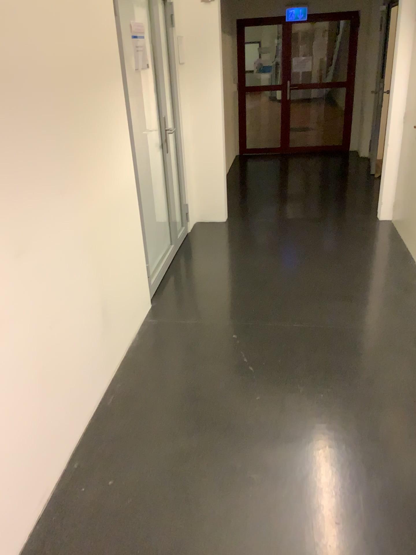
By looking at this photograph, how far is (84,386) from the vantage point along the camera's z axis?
85.7 inches

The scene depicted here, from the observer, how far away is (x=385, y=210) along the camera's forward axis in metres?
4.38

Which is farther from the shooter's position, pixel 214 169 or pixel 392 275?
pixel 214 169

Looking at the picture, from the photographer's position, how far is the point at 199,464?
1933 mm

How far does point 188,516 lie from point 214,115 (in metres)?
3.56

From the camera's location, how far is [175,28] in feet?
13.1

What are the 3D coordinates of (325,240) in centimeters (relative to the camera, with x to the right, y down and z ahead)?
(105, -27, 412)

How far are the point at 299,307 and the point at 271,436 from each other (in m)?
1.18

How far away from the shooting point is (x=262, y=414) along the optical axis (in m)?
2.18

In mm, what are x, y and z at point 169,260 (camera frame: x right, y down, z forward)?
(-320, -95, 3879)

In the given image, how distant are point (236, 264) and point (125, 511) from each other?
229 cm

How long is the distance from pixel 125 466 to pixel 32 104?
148cm

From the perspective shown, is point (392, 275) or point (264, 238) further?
point (264, 238)

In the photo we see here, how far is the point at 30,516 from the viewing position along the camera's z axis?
67.1 inches

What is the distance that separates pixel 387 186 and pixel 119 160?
109 inches

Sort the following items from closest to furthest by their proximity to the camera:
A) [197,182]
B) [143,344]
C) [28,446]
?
[28,446]
[143,344]
[197,182]

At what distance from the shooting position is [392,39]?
13.1 feet

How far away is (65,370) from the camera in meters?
1.96

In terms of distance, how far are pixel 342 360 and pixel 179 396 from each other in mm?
918

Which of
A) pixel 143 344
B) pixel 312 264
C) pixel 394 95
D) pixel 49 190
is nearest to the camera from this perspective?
pixel 49 190

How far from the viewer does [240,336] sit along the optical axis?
9.19ft

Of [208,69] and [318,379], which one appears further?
[208,69]

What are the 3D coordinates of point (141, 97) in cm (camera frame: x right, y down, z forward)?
(-46, -120, 317)
